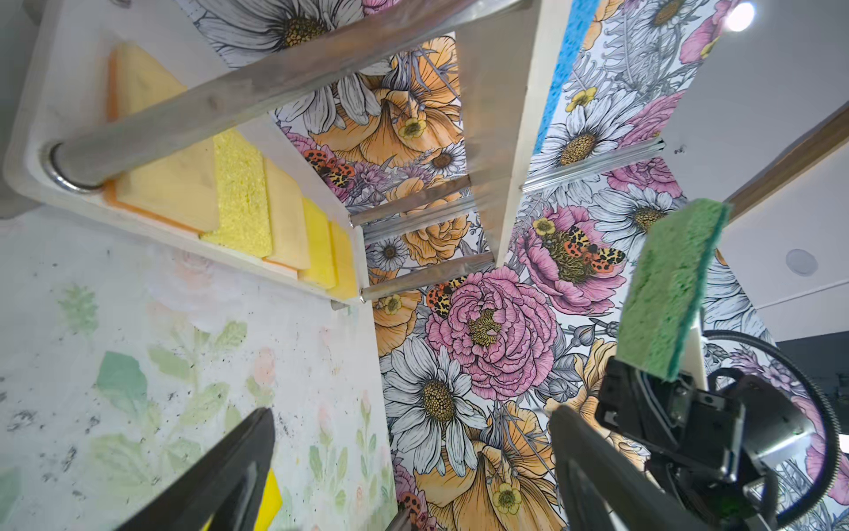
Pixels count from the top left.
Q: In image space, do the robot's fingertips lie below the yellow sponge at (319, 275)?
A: yes
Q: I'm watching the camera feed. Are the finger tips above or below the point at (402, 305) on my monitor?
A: below
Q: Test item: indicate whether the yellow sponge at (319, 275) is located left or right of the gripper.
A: left
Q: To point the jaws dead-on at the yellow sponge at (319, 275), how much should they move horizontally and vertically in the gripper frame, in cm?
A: 13.1 left, 11.8 down
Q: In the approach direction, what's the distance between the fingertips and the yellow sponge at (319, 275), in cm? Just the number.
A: 29.2
